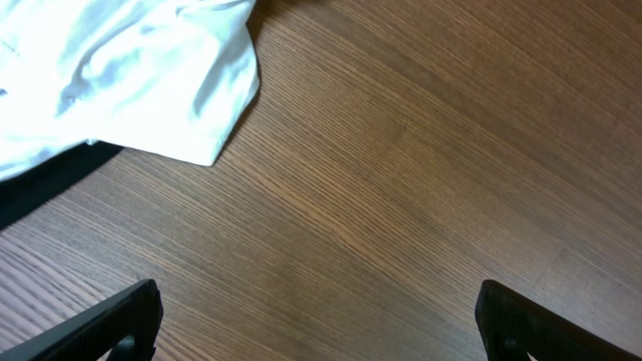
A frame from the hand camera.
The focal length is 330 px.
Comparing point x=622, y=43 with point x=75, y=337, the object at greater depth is point x=622, y=43.
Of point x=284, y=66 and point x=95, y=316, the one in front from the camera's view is point x=95, y=316.
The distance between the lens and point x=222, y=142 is 22.1 centimeters.
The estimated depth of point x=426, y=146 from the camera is 24.6 centimeters.
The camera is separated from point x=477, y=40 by 24.7 centimeters.
